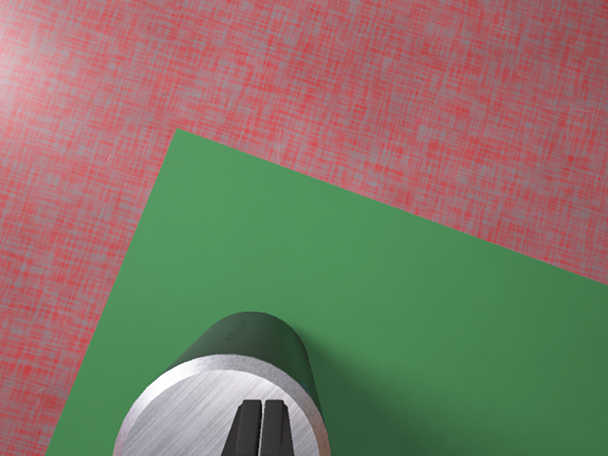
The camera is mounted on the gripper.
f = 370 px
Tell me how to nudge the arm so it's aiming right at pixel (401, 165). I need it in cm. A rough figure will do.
right: 8 cm, then up: 3 cm
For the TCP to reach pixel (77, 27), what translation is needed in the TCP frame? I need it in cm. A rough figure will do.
left: 13 cm, then up: 11 cm, then forward: 20 cm
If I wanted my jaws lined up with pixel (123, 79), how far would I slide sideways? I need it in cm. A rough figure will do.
left: 10 cm
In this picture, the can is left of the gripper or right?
left
